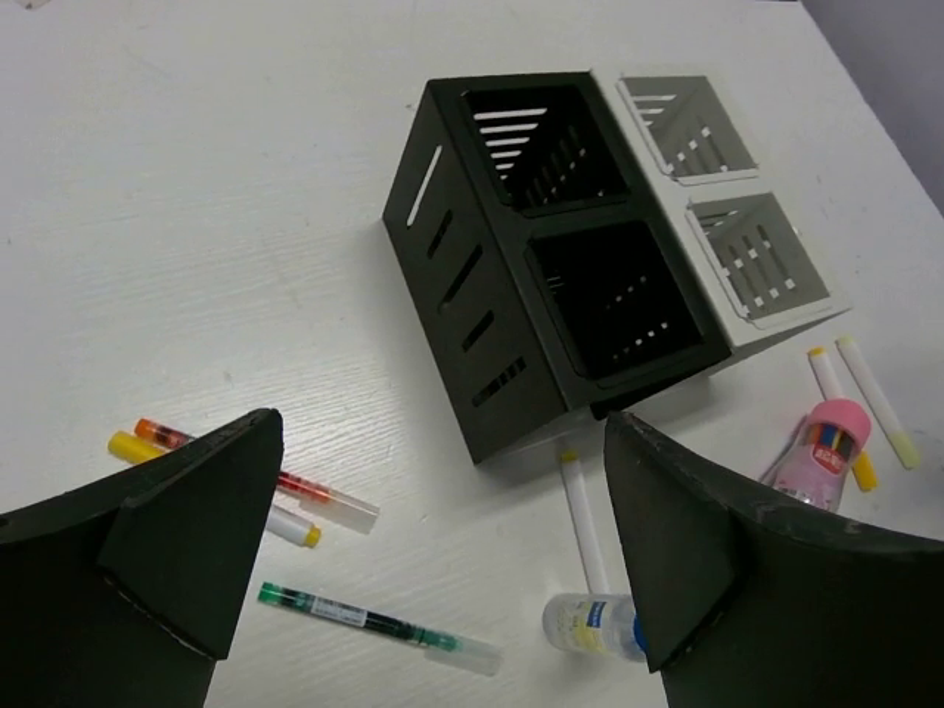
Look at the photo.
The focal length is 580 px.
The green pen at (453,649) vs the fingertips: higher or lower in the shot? lower
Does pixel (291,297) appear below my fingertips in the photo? no
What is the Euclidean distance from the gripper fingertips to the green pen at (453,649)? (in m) 0.232 metres
